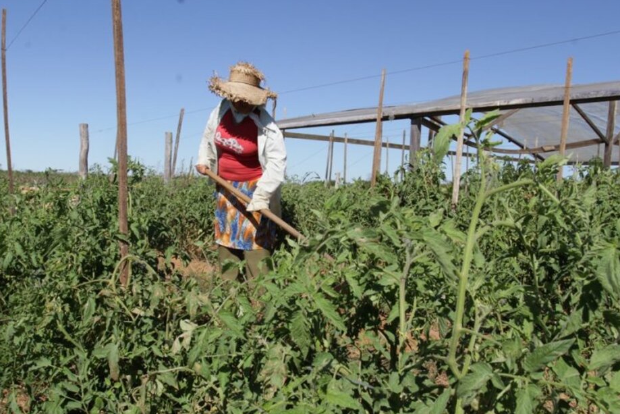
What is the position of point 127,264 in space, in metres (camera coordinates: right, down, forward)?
(-0.69, 0.21, 2.01)

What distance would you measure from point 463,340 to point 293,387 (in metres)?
0.49

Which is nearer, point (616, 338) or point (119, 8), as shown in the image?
point (616, 338)

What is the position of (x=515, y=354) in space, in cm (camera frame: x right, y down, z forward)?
(38, 27, 100)

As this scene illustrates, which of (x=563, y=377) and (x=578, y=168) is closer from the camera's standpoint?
(x=563, y=377)

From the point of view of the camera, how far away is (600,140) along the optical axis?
30.7 feet

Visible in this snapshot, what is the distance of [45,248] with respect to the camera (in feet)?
7.61

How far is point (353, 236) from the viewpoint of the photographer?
125cm

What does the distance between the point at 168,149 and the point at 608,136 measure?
331 inches

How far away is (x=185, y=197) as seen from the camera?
6889mm

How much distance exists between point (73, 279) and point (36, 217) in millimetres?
983

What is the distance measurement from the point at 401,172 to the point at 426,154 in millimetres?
318

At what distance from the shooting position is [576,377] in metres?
1.03

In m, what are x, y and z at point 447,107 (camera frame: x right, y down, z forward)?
(1.85, -1.34, 7.20)

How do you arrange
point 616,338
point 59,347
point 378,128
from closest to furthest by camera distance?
1. point 616,338
2. point 59,347
3. point 378,128

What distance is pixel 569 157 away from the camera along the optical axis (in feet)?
3.83

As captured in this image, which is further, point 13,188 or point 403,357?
point 13,188

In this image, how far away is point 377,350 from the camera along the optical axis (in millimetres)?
1432

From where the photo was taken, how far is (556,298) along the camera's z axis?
210 cm

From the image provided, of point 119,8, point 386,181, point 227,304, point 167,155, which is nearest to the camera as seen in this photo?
point 227,304

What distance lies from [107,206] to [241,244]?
1.27 metres

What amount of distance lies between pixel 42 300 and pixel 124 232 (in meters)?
0.39

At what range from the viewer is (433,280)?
4.73ft
